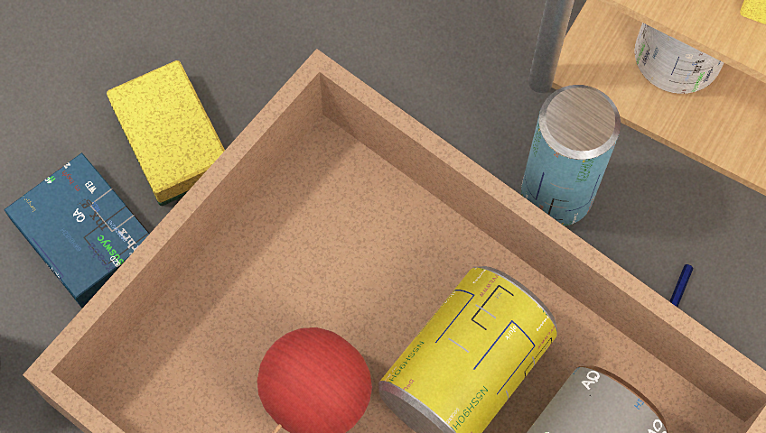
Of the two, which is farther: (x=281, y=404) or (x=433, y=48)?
(x=433, y=48)

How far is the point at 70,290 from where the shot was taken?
1022 millimetres

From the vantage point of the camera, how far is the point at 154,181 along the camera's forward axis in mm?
1046

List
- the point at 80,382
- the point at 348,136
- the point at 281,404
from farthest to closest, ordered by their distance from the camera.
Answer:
the point at 348,136, the point at 80,382, the point at 281,404

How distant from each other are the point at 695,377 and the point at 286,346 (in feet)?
0.926

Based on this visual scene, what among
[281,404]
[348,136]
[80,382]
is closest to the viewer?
[281,404]

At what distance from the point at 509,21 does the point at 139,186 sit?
1.005ft

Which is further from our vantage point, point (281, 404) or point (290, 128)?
point (290, 128)

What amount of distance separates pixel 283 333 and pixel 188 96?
187 millimetres

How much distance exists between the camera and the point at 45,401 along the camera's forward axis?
101.9cm

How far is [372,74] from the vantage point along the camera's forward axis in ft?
3.637

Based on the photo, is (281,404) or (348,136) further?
(348,136)

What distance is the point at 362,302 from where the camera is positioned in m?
1.042

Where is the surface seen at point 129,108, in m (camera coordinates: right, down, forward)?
(-0.183, -0.078, 1.066)

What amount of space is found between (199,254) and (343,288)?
0.107 metres

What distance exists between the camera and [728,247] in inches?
41.78

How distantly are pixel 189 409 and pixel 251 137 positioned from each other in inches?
7.57

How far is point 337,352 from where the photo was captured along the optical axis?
957 mm

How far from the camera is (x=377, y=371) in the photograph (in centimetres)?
102.5

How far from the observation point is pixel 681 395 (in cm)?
102.0

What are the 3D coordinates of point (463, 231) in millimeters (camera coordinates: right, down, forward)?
(58, 11, 1061)

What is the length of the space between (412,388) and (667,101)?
311 millimetres

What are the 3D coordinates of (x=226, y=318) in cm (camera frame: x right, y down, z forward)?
(-11.1, 7.2, 103.8)
